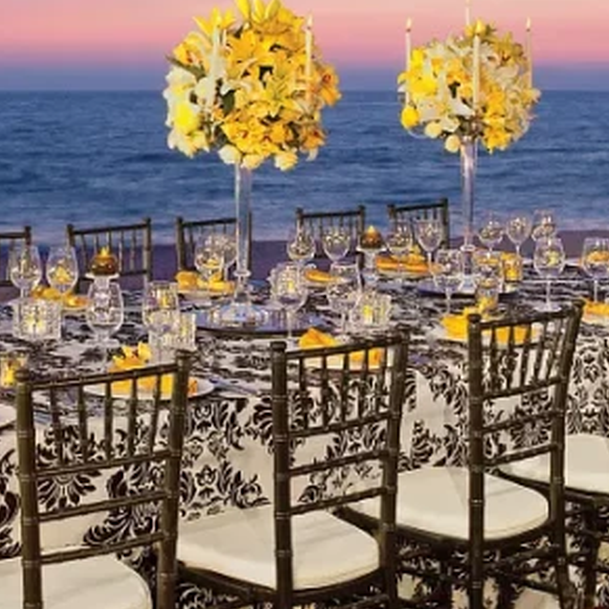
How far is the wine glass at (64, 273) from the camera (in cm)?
448.4
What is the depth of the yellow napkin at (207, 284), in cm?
515.6
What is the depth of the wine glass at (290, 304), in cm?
454.7
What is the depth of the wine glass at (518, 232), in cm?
555.5
